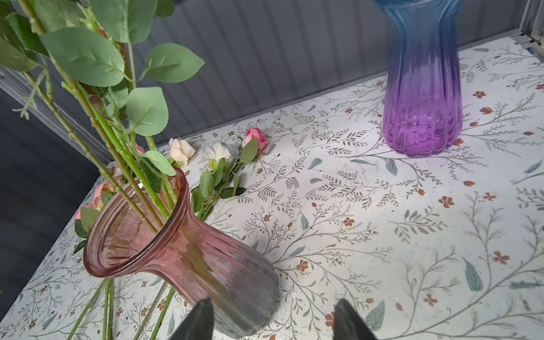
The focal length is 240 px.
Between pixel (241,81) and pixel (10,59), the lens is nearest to pixel (10,59).
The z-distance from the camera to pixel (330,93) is 573 mm.
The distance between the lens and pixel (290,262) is 352 mm.
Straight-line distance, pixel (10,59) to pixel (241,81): 489 mm.
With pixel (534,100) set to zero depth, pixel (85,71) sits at -207 mm.
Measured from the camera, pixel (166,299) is 396 mm away.
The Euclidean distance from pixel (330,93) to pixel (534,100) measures 339 mm.
